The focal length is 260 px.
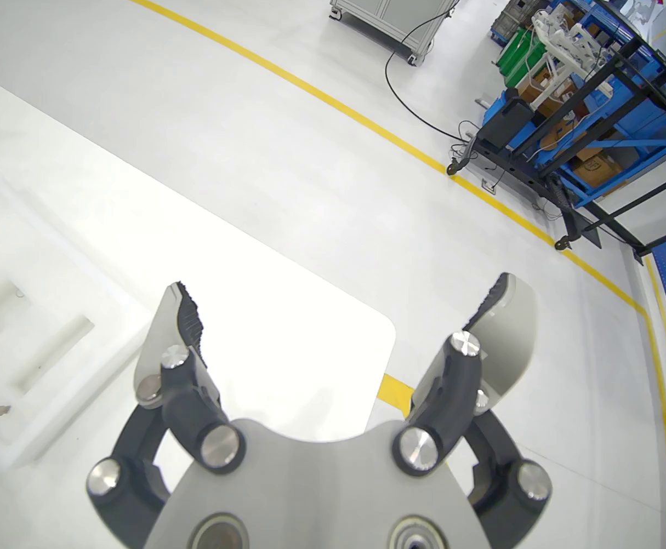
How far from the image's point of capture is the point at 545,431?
1181 mm

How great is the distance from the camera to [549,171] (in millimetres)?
1843

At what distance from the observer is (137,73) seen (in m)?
1.286

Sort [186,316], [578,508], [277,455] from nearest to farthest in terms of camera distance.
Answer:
1. [277,455]
2. [186,316]
3. [578,508]

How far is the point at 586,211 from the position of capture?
2.261 meters

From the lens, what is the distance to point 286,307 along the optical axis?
0.397 meters

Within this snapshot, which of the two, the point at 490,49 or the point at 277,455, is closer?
the point at 277,455

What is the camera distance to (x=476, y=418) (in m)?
0.087

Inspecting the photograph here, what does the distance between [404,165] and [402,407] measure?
1.364 metres

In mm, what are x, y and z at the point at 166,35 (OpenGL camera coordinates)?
(-1044, 1497, -1476)

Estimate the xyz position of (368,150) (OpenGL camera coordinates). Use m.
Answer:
(0.197, 0.746, -1.570)

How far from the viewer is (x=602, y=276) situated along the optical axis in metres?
1.919

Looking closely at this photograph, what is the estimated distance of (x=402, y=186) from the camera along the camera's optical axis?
1.534 meters

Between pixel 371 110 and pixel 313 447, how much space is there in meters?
2.089

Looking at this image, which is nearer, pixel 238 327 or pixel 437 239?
pixel 238 327

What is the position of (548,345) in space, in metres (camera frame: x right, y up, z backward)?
(1.181, -0.394, -1.410)

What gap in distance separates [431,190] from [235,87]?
4.303 ft

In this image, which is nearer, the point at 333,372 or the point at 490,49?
the point at 333,372

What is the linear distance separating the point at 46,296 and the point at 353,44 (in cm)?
279.3

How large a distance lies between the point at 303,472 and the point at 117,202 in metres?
0.474

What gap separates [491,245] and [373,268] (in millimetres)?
878

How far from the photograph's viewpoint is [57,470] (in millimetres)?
251

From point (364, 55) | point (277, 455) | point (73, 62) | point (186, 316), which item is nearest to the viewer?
point (277, 455)
